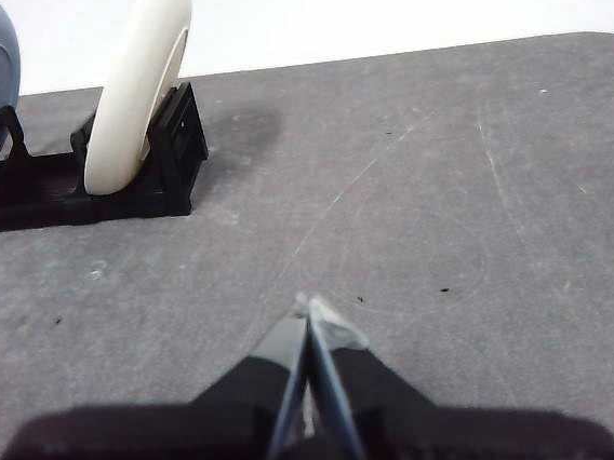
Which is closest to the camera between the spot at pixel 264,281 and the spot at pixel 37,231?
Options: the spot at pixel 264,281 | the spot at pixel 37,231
the spot at pixel 264,281
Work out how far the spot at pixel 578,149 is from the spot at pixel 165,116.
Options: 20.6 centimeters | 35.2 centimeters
35.2 centimeters
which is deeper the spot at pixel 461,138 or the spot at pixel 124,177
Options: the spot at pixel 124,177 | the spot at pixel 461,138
the spot at pixel 461,138
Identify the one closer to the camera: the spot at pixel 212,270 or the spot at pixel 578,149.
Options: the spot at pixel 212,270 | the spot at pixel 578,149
the spot at pixel 212,270
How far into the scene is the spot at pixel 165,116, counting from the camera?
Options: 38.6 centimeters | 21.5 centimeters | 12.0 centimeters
38.6 centimeters
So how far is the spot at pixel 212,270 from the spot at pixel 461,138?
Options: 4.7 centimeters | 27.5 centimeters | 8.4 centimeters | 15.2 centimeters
27.5 centimeters
